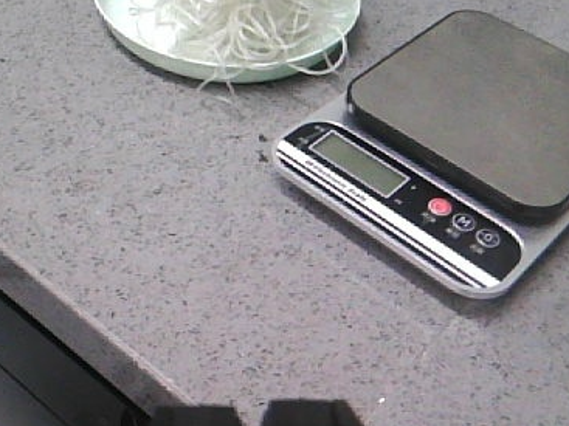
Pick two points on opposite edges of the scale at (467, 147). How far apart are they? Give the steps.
Actual span: about 14.1 cm
Edge pixels: (382, 61), (565, 227)
Span in pixels = sqrt((565 - 382)^2 + (227 - 61)^2) = 247 px
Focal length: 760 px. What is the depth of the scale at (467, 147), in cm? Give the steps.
Depth = focal length * actual span / span in pixels = 760 * 14.1 / 247 = 43.4 cm
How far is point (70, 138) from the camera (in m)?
0.444
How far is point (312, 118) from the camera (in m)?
0.439
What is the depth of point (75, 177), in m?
0.423
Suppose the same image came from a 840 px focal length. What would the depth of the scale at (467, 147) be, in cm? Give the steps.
Depth = focal length * actual span / span in pixels = 840 * 14.1 / 247 = 48.0 cm
